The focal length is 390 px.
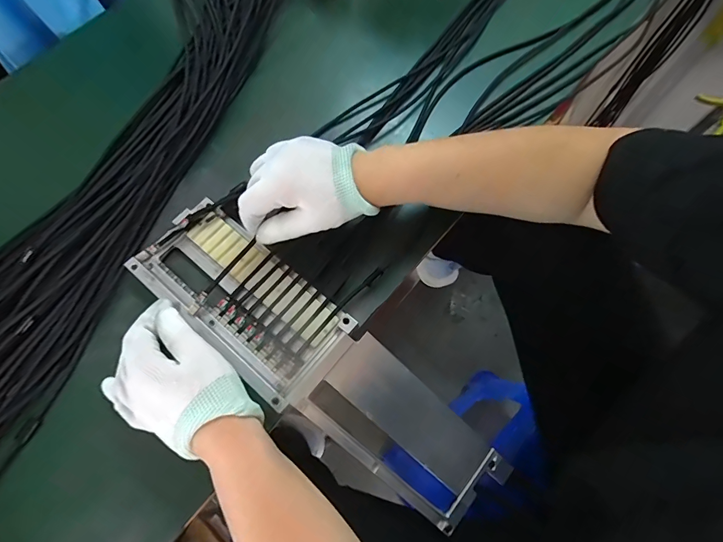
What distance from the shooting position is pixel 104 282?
37.7 cm

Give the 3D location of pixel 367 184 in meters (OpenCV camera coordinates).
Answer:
(0.006, -0.073, 0.327)

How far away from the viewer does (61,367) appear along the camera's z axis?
0.357 m

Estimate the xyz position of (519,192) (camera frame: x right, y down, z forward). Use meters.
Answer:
(0.135, -0.066, 0.326)

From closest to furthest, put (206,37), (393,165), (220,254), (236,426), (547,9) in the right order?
(236,426), (393,165), (220,254), (206,37), (547,9)

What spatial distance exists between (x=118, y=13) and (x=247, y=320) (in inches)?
19.62

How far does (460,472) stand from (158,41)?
0.686 meters

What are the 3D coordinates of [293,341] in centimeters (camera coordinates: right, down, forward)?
(-6.0, 6.3, 34.8)

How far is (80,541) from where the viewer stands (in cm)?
30.3

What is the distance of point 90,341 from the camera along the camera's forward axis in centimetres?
36.4

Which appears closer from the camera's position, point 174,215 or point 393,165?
point 393,165

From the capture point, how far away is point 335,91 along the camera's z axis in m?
0.545

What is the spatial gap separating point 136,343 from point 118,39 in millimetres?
497

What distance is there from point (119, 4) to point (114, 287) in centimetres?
42.3

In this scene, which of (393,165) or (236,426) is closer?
(236,426)

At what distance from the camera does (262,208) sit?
0.320 m

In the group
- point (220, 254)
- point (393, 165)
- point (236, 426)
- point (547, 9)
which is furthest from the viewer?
point (547, 9)

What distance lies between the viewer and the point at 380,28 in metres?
0.524

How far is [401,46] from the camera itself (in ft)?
1.713

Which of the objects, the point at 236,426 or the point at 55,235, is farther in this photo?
the point at 55,235

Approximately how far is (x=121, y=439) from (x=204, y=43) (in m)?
0.408

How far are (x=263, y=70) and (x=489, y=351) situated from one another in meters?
0.941

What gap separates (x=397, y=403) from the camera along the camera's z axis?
347 millimetres
